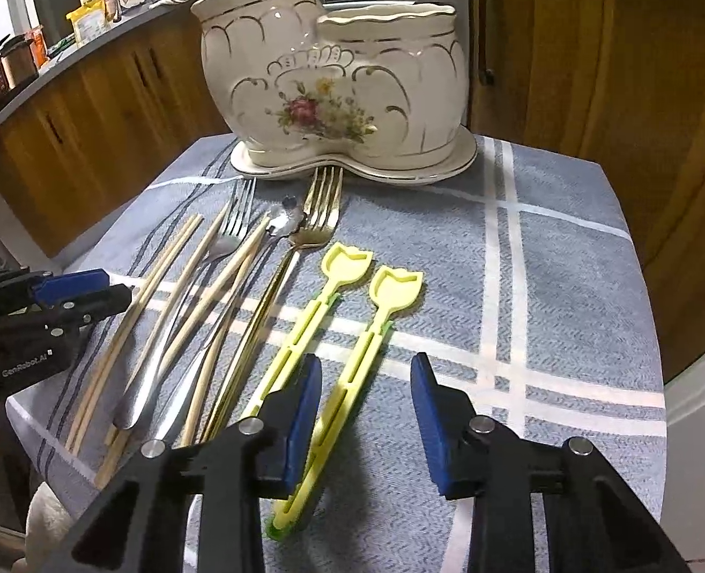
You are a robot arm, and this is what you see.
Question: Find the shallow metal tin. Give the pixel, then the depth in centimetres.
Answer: Shallow metal tin not visible

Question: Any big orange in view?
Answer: No

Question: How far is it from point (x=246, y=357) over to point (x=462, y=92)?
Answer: Around 18.4 cm

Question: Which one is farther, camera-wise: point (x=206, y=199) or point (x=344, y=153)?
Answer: Point (x=206, y=199)

